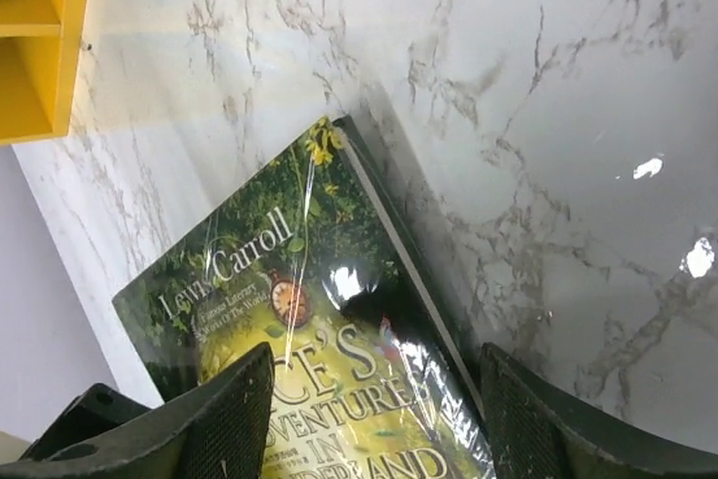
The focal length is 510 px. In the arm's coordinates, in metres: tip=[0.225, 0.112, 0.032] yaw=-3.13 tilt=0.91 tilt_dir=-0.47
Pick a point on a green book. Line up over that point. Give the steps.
Green book: at (304, 266)
Spot straight below the gripper: (385, 345)
Offset right in the image ~ -0.034 m
Offset up in the image ~ 0.015 m
Image right, in the arm's axes = (cos(yaw), sin(yaw)) = (cos(-3.13), sin(-3.13)) = (-1.000, -0.012)
Image up, in the arm's axes = (-sin(yaw), cos(yaw)) = (0.012, -1.000)
Move = offset right * image right + offset up * image up = -0.034 * (-1.000, -0.012) + 0.015 * (0.012, -1.000) = (0.034, -0.015) m
Goal = tip + move = (0.225, 0.112) + (0.034, -0.015) = (0.259, 0.097) m
Length of the move = sqrt(0.034**2 + (-0.015)**2) = 0.037 m
Lined up before the move (within 0.02 m)? 0.037 >= 0.02, so no
